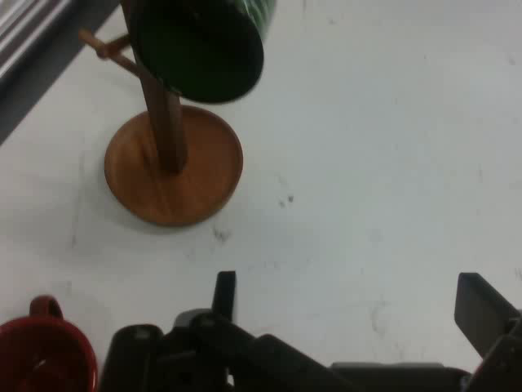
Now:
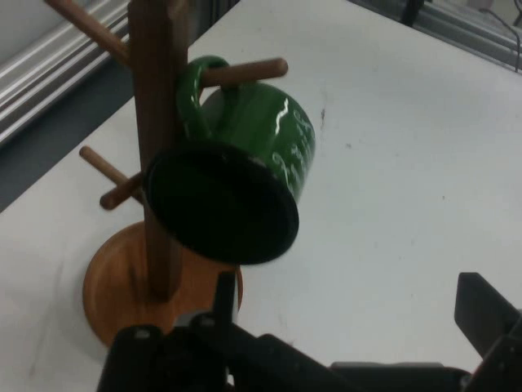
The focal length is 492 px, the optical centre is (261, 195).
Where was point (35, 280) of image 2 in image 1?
[62, 170]
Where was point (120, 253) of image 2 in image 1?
[131, 139]
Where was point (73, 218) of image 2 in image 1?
[85, 116]
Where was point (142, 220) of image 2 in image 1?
[145, 110]
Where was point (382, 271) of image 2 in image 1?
[370, 128]
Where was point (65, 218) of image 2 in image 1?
[78, 117]
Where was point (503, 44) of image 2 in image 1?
out of view
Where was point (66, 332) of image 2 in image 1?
[97, 208]
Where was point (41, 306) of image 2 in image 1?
[71, 190]
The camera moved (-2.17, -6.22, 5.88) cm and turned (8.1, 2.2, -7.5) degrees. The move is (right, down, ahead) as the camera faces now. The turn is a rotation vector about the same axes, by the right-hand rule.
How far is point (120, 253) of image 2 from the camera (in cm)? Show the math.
Same point in image 1: (131, 139)
Lens distortion: small
Corrected for the turn = (131, 139) rotated by (-8.1, -2.2, 7.5) degrees = (116, 191)
Parallax in y = 191 − 253 = -62 px
Pixels from centre = 191 − 195 = -4 px
Depth = (focal length × move down − pixels from centre × move ahead) / parallax = (492 × (-6.22) − (-4) × 5.88) / (-62) = (-3060.24 − (-23.52)) / (-62) = -3036.72 / (-62) = 49.0 cm
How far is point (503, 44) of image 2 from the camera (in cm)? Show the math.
Same point in image 1: out of view, so can't triangulate
Estimated depth ≈ 96.1 cm
